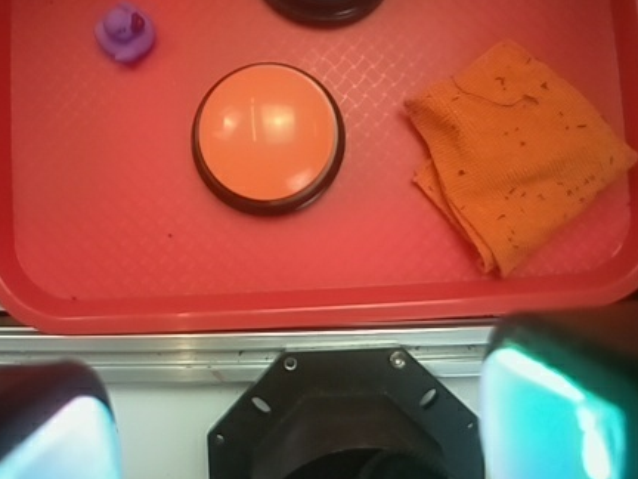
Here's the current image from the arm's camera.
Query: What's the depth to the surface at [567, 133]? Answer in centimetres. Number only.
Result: 27.0
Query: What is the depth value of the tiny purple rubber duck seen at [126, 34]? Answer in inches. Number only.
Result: 10.4
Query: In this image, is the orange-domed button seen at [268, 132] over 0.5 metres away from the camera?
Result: No
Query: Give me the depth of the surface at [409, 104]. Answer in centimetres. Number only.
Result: 27.5
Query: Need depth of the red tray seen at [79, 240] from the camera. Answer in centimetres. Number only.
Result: 28.0
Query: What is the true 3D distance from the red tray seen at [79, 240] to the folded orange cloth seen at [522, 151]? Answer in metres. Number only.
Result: 0.258
